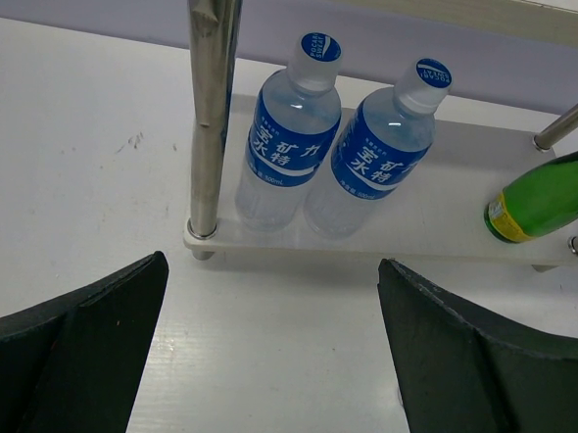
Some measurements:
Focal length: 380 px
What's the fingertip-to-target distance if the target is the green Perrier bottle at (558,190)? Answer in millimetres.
354 mm
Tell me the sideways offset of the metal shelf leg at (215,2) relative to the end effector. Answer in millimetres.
Left: 25 mm
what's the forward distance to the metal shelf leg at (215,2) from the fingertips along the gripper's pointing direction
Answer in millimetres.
89 mm
